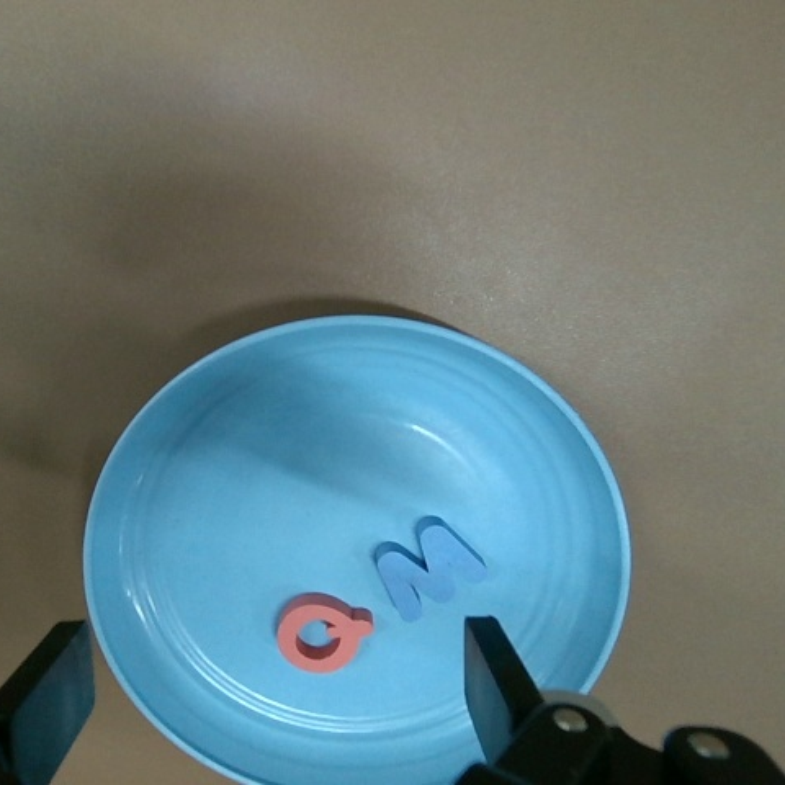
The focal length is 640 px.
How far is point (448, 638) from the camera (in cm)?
25.2
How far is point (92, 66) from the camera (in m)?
0.210
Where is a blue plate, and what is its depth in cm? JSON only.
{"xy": [296, 450], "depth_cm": 23.5}
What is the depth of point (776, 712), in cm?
26.2
